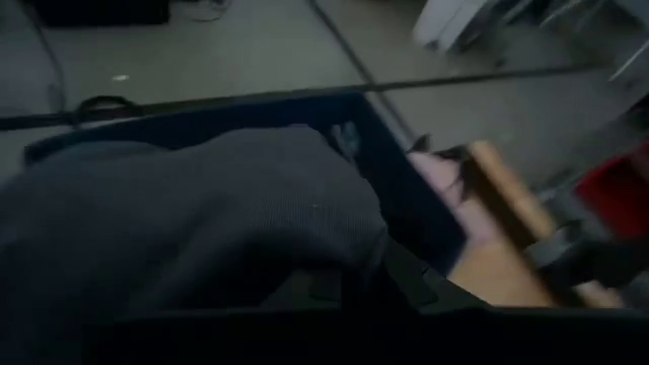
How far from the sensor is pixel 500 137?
8.284 feet

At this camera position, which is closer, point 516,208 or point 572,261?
point 572,261

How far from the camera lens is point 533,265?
74.5 centimetres

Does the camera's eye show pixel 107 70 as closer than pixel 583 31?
Yes

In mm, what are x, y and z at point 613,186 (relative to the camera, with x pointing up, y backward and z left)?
(-2, -1704, -1505)

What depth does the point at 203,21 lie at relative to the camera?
2.061 meters

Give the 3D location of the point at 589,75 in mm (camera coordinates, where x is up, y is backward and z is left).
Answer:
(1337, -3938, -3194)

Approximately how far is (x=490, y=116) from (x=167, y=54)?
2.371 m

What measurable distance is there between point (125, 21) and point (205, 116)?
187.7 centimetres

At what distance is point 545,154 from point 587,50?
119.60 inches

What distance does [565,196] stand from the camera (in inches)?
75.32

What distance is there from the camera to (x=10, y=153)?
1163 mm

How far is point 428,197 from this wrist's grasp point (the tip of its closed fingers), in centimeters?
30.4

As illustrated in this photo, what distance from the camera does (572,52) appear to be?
420.3 centimetres

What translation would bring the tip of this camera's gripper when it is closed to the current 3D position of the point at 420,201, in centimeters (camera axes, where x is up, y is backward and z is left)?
(0.0, -28.8, -10.3)

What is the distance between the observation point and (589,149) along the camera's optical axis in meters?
2.861

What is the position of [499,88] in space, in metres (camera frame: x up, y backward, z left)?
(0.883, -2.967, -1.573)

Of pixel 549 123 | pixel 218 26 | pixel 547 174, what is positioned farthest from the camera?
pixel 549 123

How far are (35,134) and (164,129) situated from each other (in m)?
1.305

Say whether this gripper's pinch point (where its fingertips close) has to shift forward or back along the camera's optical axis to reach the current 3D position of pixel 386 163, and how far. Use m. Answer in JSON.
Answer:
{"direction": "forward", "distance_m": 0.322}

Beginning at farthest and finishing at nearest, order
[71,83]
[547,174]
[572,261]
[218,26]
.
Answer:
[547,174]
[218,26]
[71,83]
[572,261]

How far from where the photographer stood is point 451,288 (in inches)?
2.58

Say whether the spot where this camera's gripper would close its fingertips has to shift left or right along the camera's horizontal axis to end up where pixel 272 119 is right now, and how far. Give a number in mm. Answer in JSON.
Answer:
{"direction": "left", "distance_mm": 79}

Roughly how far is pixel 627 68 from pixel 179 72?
204.78 inches

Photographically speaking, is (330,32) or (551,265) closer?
(551,265)

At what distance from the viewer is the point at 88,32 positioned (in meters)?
1.673

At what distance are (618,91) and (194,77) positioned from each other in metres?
4.787
